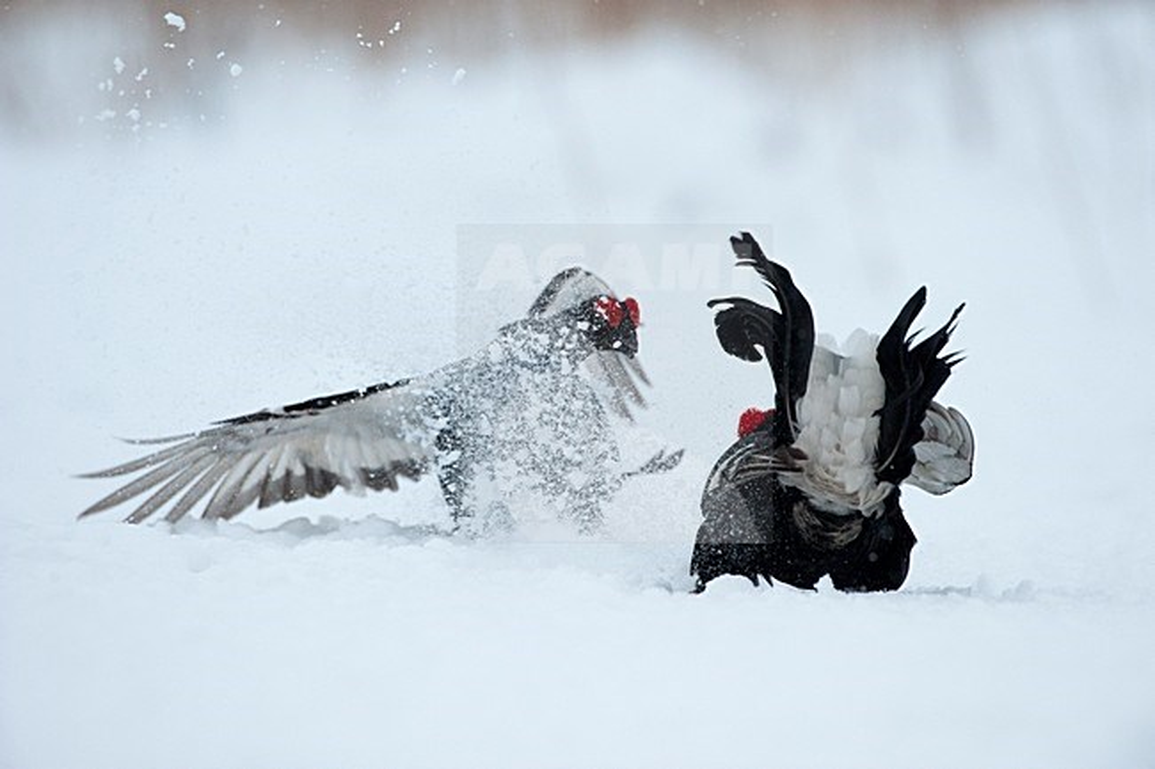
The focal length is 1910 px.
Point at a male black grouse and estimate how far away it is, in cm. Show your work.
Location: (438, 428)
Edge pixels: (80, 514), (645, 380)
Apparent size = √((645 - 80)² + (514 - 380)²) = 581 px
Actual size ≈ 47.0 cm
Depth = focal length × actual size / apparent size = 1910 × 47.0 / 581 = 154.5 cm
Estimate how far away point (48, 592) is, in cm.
135.6
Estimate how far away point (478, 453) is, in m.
1.541
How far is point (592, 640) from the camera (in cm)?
129.9
